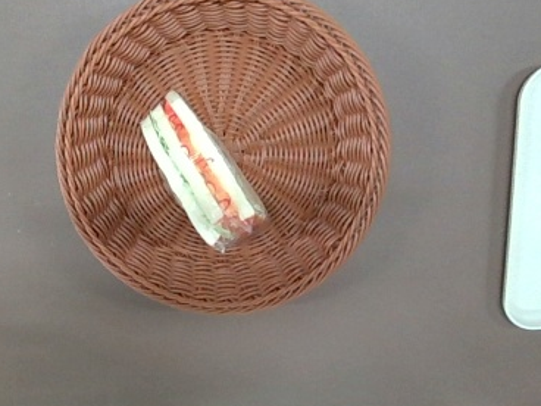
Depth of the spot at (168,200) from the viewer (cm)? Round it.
55 cm
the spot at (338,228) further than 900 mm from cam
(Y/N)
N
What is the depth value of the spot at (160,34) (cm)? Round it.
51 cm
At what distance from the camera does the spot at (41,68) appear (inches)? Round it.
21 in
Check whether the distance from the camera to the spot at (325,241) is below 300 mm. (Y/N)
N
